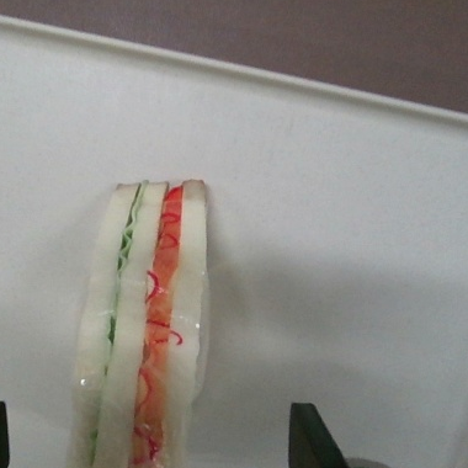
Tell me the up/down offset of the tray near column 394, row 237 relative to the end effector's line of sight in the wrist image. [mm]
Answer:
up: 48
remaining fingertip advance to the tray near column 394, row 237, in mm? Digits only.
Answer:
88
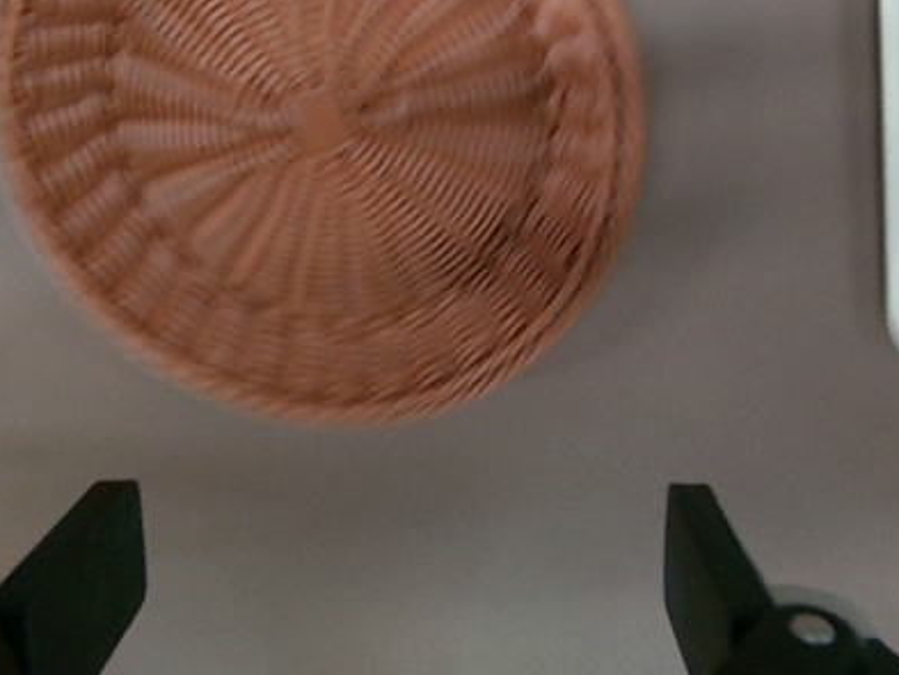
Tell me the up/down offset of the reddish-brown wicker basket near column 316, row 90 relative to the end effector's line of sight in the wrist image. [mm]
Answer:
up: 65
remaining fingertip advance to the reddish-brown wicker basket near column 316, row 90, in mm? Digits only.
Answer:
279
